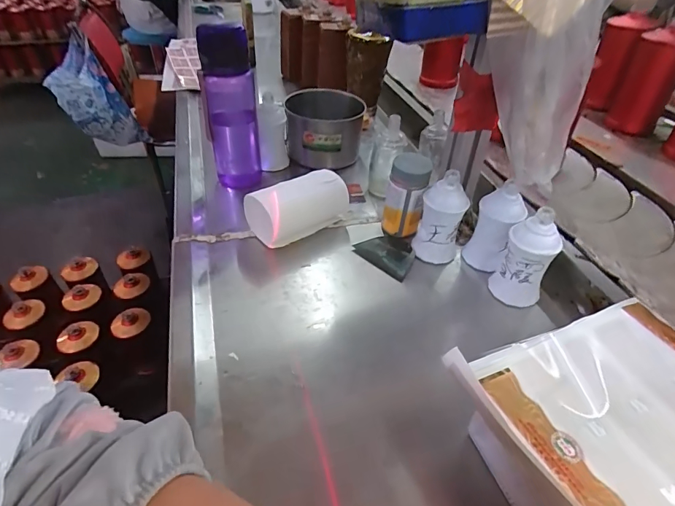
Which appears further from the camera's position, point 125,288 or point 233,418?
point 125,288

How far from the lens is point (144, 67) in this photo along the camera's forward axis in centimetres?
242.0

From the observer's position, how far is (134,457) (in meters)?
0.24

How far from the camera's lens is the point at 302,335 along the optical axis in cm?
45.6

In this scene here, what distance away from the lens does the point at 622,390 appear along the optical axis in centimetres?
35.3

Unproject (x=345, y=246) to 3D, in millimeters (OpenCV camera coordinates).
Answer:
(11, -10, 583)

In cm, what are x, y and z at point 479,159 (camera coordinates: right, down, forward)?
(19.2, -12.7, 56.2)

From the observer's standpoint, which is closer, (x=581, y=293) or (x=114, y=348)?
(x=581, y=293)

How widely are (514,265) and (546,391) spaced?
165 mm

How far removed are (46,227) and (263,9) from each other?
1.16 meters

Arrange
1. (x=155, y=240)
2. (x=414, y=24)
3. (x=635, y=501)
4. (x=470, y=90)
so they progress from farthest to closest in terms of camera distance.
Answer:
(x=155, y=240)
(x=470, y=90)
(x=414, y=24)
(x=635, y=501)

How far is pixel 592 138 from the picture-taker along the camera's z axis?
2.386 feet

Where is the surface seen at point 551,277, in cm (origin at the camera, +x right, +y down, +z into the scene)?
(27.6, 3.2, 53.4)

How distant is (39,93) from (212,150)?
2.24 meters

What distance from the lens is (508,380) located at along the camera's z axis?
0.34 meters

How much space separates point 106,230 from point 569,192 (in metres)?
1.46

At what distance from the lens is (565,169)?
707 millimetres

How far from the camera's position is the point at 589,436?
326 millimetres

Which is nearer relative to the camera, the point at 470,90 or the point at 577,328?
the point at 577,328

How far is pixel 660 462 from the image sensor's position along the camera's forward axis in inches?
12.35

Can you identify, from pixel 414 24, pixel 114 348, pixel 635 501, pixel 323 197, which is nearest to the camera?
pixel 635 501

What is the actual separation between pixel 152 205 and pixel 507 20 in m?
1.32

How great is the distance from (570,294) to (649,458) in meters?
0.23
